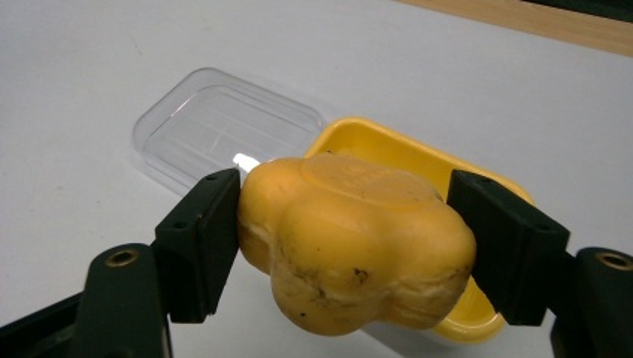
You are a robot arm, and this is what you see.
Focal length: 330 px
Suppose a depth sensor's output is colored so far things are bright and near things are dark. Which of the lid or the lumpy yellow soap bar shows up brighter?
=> the lid
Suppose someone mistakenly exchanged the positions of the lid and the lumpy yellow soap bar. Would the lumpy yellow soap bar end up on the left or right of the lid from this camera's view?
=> left
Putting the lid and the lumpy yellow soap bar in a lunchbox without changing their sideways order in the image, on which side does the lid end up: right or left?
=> left
